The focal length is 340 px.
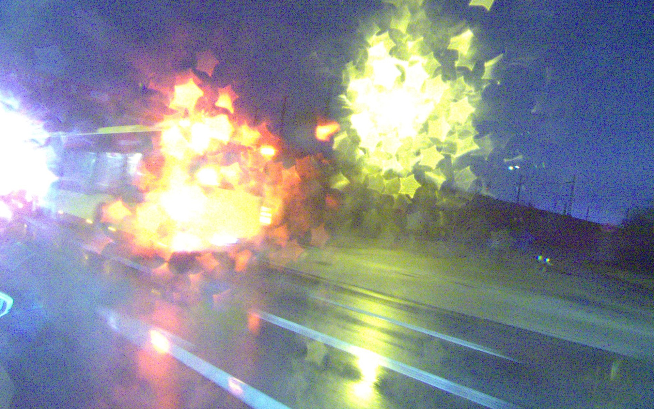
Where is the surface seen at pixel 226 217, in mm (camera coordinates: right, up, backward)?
(-2194, -90, -7193)

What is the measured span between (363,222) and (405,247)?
632cm

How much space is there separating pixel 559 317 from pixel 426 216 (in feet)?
100.0

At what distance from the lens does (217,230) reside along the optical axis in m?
7.05

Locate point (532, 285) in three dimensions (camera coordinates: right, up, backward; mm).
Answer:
(6995, -2351, -11520)

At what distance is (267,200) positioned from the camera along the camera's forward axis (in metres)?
8.17

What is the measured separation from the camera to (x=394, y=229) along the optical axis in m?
26.8

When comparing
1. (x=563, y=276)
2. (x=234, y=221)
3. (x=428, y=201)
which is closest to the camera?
(x=234, y=221)

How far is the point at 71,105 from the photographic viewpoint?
24.2 metres

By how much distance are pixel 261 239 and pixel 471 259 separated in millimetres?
12894

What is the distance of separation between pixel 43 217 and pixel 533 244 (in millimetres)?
47184

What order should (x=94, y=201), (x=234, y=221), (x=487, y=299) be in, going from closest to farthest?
(x=234, y=221) < (x=487, y=299) < (x=94, y=201)

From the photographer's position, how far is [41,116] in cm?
2496

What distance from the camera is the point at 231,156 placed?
715 centimetres

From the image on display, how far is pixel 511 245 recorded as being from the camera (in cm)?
3385

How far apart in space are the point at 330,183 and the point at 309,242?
16.9 m

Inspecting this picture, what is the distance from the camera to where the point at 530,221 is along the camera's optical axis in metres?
55.6

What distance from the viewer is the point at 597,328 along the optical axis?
22.0 feet

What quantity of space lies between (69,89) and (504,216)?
174 feet

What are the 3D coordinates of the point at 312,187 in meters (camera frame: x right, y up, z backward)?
(-1.32, 2.10, -28.50)

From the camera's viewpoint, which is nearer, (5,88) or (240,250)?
(240,250)

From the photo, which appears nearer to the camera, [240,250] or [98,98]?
[240,250]

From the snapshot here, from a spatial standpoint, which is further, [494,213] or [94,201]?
[494,213]
